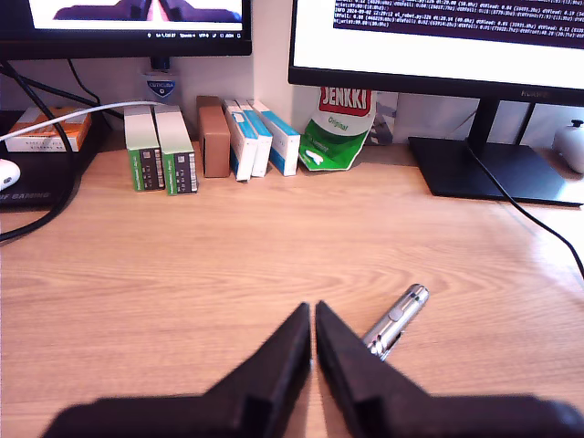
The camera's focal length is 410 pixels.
Q: How far from the camera would you say the laser pointer at 397,319 is in cm? Roughly is fine.
A: 29
Q: Tell me the distance from the viewpoint to pixel 151,67. Use cm. Roughly is fine.
A: 55
Q: Pixel 540,263 or pixel 444,336, farther from camera?
A: pixel 540,263
Q: What margin of depth does pixel 216,28 have over pixel 260,337 in cm? Roughly is fine.
A: 19
Q: Give me the depth of pixel 489,246. Use cm. Roughly is fine.
A: 41
